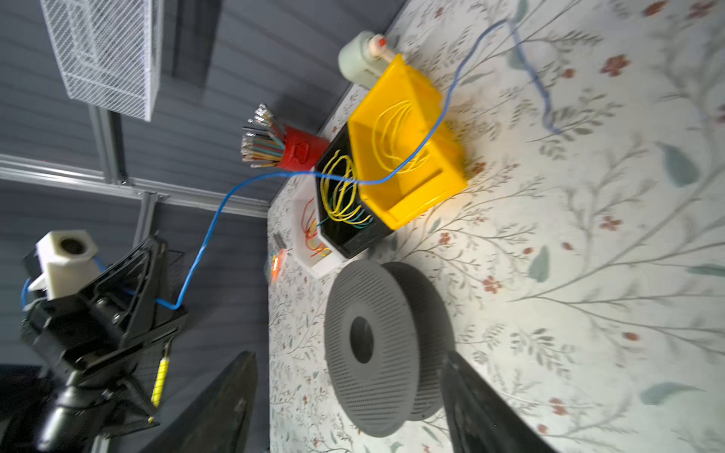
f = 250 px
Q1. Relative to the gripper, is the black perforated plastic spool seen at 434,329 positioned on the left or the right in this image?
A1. right

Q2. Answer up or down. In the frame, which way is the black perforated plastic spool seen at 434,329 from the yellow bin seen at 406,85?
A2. down

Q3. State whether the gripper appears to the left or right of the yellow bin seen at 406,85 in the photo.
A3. left

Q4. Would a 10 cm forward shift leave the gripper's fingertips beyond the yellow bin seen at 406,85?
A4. no

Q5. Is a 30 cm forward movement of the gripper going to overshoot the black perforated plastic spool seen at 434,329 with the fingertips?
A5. yes

